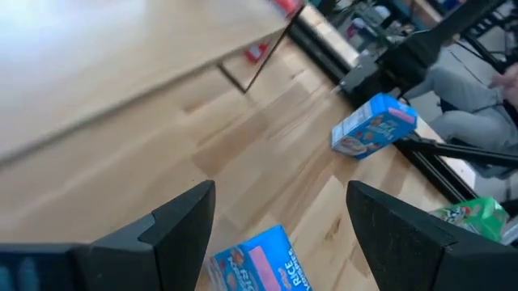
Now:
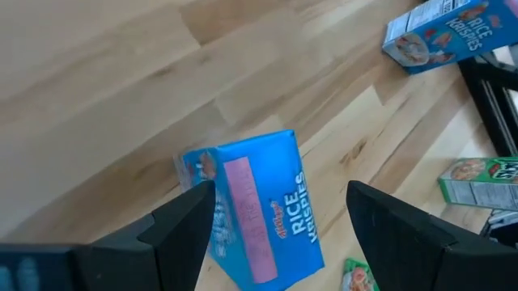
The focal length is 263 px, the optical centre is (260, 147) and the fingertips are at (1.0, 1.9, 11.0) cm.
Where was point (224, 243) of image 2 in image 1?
out of view
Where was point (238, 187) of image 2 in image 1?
[259, 264]
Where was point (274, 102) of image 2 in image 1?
[267, 203]
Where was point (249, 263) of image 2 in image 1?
out of view
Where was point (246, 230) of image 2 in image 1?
[267, 288]
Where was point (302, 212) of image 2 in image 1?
[296, 271]
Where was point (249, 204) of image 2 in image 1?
[266, 272]
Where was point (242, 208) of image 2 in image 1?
[263, 275]
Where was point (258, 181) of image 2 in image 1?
[269, 258]
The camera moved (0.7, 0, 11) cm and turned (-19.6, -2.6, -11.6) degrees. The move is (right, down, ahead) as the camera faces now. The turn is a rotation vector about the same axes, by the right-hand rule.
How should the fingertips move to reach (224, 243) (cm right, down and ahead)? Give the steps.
In image 1: out of view, so can't triangulate
Depth ≈ 12.9 cm
Right of the camera = (x − centre x) × depth ÷ focal length = (224 − 260) × 12.9 ÷ 263 = -1.8 cm
Down from the camera = (y − centre y) × depth ÷ focal length = (243 − 147) × 12.9 ÷ 263 = 4.7 cm
From the fingertips = (right, down, depth) − fingertips = (-1.8, 4.7, 12.9) − (1.0, 1.9, 11.0) = (-2.8, 2.8, 1.9) cm
Is that point where the fingertips would close? no
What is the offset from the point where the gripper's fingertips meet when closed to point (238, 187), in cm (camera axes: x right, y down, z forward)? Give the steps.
In image 1: (259, 264)
Lens distortion: small, but the point shifts too little to triangulate reliably
Depth ≈ 11.1 cm
Right of the camera = (x − centre x) × depth ÷ focal length = (238 − 260) × 11.1 ÷ 263 = -0.9 cm
Down from the camera = (y − centre y) × depth ÷ focal length = (187 − 147) × 11.1 ÷ 263 = 1.7 cm
From the fingertips = (right, down, depth) − fingertips = (-0.9, 1.7, 11.1) − (1.0, 1.9, 11.0) = (-1.9, -0.2, 0.1) cm
Is that point where the fingertips would close? yes
